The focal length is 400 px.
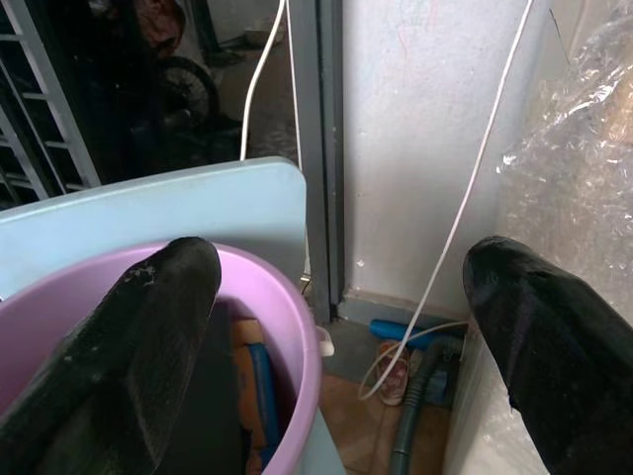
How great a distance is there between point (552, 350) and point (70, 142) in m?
1.242

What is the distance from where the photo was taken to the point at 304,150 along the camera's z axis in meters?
0.838

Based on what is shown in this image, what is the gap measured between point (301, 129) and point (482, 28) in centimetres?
36.4

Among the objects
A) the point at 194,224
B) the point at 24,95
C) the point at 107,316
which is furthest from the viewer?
the point at 24,95

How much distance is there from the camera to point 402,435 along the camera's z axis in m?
0.857

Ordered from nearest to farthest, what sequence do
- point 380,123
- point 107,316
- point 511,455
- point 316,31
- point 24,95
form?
point 107,316 < point 511,455 < point 316,31 < point 380,123 < point 24,95

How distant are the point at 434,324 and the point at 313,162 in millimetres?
513

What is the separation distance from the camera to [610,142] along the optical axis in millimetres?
189

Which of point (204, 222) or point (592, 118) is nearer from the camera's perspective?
point (592, 118)

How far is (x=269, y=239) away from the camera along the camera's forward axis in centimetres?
51.0

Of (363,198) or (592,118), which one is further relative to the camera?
(363,198)

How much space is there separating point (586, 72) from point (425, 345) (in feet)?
2.886

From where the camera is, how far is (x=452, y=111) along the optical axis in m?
0.748

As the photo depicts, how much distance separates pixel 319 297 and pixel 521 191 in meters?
0.855

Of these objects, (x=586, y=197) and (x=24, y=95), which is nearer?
(x=586, y=197)

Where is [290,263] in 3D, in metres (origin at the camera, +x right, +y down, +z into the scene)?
(-0.036, 0.032, 0.534)

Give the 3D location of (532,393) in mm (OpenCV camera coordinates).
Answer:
(41, 29, 76)

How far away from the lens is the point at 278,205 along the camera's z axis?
1.624 feet

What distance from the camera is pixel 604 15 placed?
20.5 centimetres

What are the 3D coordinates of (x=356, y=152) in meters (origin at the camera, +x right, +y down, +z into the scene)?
(0.083, -0.186, 0.863)

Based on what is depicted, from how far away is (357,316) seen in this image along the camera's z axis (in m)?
1.094

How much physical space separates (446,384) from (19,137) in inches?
49.43

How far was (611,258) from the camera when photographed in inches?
8.28
